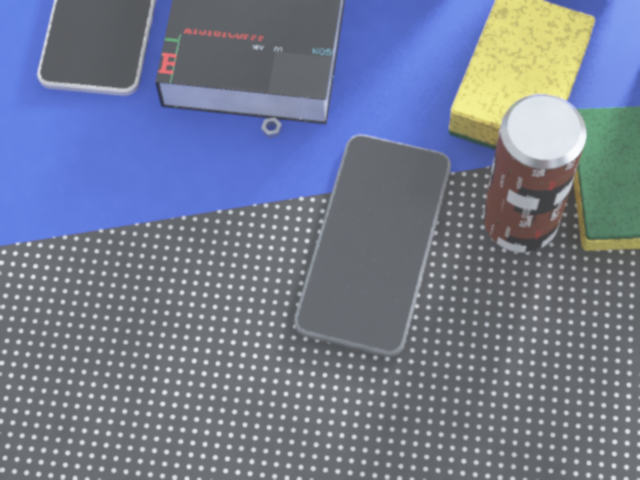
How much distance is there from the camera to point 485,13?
106.6 centimetres

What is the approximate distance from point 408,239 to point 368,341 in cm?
8.1

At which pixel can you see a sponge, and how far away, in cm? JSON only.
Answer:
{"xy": [518, 64], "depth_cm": 100.5}

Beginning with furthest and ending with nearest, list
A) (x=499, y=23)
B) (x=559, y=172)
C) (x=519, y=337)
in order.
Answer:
(x=499, y=23)
(x=519, y=337)
(x=559, y=172)

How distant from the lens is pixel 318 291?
3.163 ft

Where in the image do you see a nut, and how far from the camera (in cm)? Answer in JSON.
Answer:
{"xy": [271, 123], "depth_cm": 102.6}

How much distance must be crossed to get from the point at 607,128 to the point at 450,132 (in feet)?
0.365

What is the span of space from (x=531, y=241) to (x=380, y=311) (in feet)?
0.374

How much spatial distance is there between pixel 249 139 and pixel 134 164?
8.5 cm

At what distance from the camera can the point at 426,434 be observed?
3.048ft

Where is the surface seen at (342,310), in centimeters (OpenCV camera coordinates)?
(1.5, 4.8, 95.8)

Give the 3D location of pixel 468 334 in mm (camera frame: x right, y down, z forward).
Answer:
(101, 64, 958)

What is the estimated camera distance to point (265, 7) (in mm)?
1029

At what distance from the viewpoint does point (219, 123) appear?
103.0cm

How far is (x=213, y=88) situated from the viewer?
1.002 m

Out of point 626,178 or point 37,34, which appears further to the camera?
point 37,34

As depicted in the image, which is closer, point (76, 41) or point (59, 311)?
point (59, 311)

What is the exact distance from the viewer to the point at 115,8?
1064 mm

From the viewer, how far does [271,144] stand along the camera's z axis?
1.022 m
